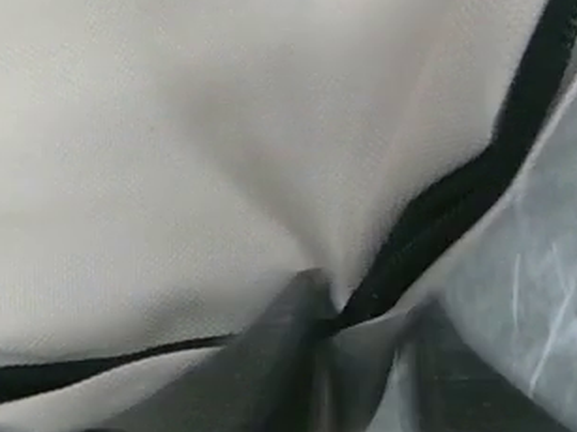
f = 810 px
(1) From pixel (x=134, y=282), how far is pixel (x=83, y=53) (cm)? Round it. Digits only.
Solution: 5
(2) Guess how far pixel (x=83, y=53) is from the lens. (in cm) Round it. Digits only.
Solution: 19
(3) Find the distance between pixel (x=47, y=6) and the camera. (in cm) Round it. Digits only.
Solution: 19
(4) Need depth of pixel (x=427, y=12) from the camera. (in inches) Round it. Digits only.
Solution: 8
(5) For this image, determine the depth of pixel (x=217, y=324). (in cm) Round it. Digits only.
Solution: 21
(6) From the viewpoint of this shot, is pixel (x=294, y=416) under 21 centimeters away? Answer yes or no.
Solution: Yes.
